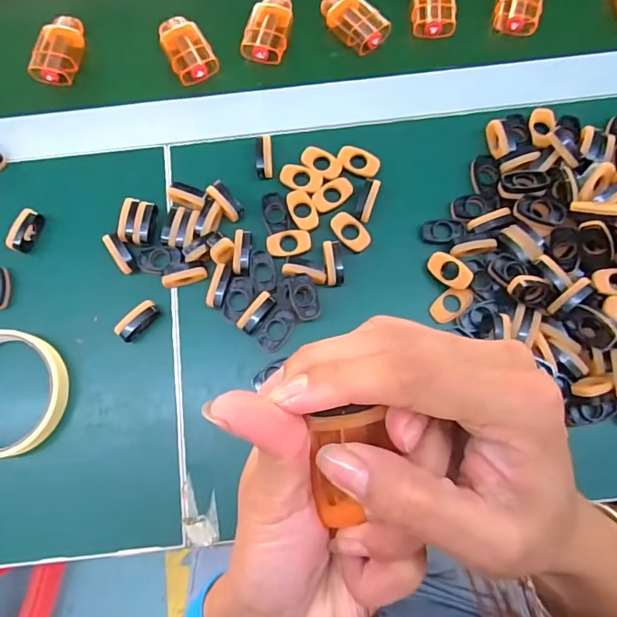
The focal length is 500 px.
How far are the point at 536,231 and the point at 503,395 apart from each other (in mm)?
249

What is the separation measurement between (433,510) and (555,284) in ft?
0.813

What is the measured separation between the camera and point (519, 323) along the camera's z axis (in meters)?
0.346

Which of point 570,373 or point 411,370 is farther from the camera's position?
point 570,373

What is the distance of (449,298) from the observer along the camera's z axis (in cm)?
37.2

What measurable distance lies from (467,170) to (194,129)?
22.1cm

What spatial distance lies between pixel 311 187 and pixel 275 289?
0.085 m

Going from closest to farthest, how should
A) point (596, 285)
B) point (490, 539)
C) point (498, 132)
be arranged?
point (490, 539), point (596, 285), point (498, 132)

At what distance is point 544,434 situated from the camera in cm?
15.7

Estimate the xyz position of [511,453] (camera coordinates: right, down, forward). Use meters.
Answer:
(0.062, 0.044, 0.158)

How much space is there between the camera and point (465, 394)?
155 millimetres

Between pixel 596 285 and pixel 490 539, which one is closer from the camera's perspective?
pixel 490 539

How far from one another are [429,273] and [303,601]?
0.246 m

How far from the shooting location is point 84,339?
0.357m

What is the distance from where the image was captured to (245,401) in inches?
6.11

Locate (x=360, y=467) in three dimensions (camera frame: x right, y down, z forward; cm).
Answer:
(1.6, 4.9, 15.8)

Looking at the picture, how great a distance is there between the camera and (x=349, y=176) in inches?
14.92

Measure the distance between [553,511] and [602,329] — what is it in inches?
8.56

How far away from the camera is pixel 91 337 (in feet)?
1.175

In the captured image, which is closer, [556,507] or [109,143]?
[556,507]

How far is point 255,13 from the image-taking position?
416mm

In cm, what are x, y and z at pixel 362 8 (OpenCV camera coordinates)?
(4.5, -25.3, 41.3)

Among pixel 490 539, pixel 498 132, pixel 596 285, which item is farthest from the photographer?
pixel 498 132
